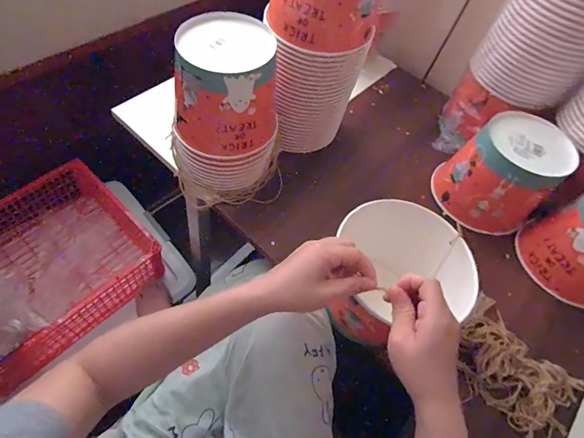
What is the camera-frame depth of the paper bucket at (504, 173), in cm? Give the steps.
Edges: (554, 124), (456, 222)
Physical size parallel to the image plane ≈ 22.3 cm
Apparent size = √((554 - 456)² + (222 - 124)²) = 139 px
Focal length ≈ 360 px
Distance = focal length × physical size / apparent size = 360 × 22.3 / 139 = 57.8 cm
